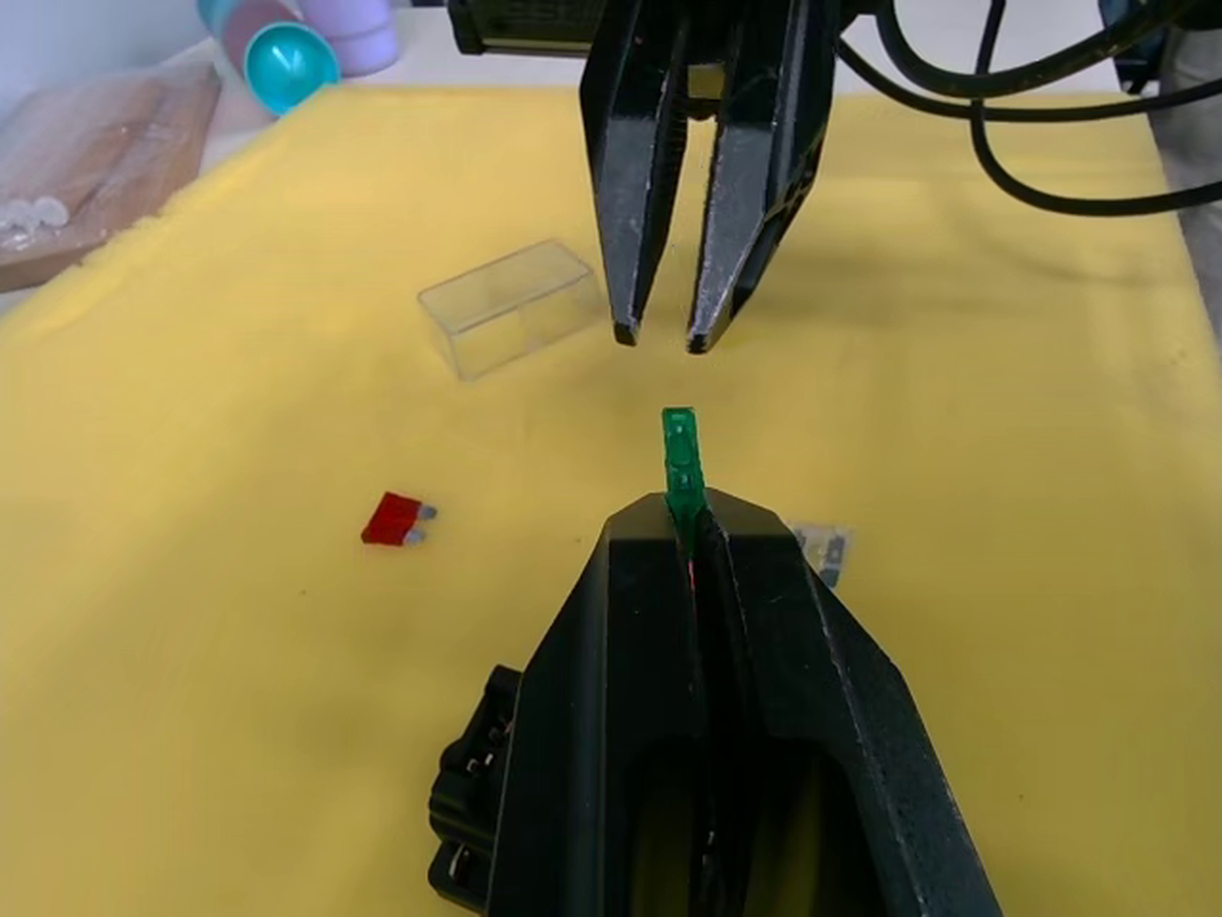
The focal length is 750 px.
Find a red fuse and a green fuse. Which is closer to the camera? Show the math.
Red fuse: at (394, 522), depth ≈ 23.5 cm
Green fuse: at (682, 459), depth ≈ 9.1 cm
Depths: 9.1 < 23.5
Answer: green fuse
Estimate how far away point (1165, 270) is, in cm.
28.0
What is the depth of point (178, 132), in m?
0.52
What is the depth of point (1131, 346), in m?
0.25
